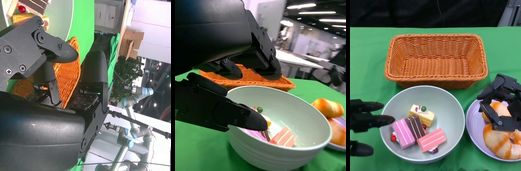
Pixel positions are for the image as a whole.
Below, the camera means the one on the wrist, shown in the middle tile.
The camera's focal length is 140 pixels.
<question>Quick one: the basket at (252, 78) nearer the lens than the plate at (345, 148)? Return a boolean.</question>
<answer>False</answer>
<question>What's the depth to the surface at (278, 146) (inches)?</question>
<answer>6.5 in.</answer>
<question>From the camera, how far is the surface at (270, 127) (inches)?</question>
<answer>12.9 in.</answer>
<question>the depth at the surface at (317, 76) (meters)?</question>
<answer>1.901 m.</answer>
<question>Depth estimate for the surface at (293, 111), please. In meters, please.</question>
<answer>0.336 m.</answer>
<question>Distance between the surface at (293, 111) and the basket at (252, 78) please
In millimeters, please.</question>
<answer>268 mm.</answer>
